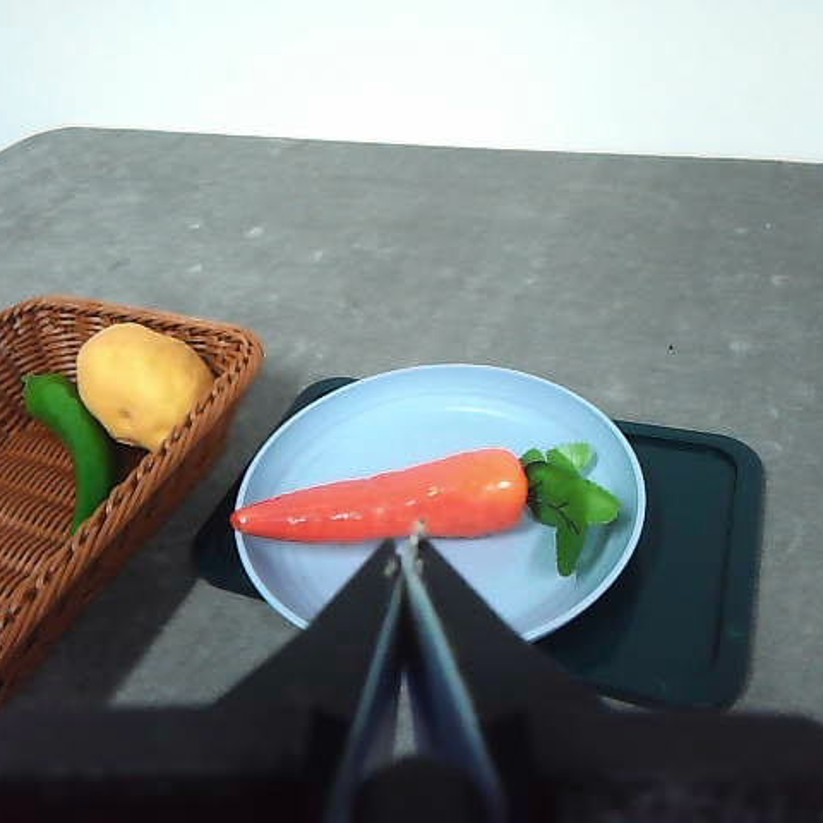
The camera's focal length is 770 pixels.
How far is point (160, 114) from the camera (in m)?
0.89
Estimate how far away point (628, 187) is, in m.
0.67
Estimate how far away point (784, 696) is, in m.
0.31
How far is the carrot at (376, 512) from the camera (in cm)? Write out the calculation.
True size ≈ 12.8 cm
Opposite edges: (257, 536), (526, 482)
Size in pixels = √((526 − 257)² + (536 − 482)²) = 274 px
Distance = focal length × true size ÷ size in pixels = 770 × 12.8 ÷ 274 = 36.0 cm
